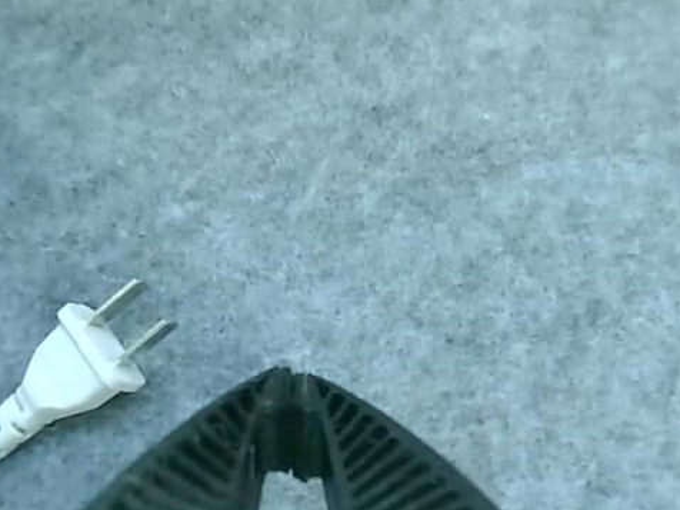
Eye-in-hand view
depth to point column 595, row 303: 16 cm
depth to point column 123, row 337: 16 cm
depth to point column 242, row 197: 16 cm
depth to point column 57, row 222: 16 cm
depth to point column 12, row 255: 16 cm
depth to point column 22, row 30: 17 cm
